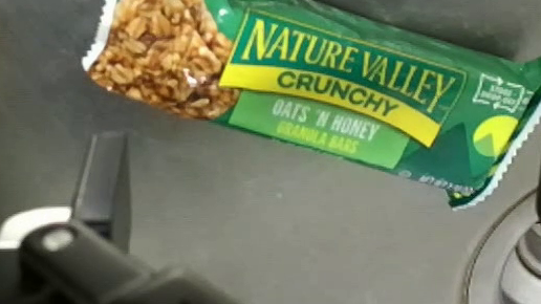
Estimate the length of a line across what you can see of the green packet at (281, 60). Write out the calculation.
True span ~ 13.1 cm
Edge pixels: (104, 5), (525, 137)
Span in the image = sqrt((525 - 104)**2 + (137 - 5)**2) = 441 px
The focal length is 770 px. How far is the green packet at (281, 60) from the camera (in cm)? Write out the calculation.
Depth = focal length * true span / span in the image = 770 * 13.1 / 441 = 22.9 cm
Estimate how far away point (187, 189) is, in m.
0.26
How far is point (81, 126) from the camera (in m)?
0.25
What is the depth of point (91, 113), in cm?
24.6
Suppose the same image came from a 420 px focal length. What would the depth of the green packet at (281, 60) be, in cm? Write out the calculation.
Depth = focal length * true span / span in the image = 420 * 13.1 / 441 = 12.5 cm
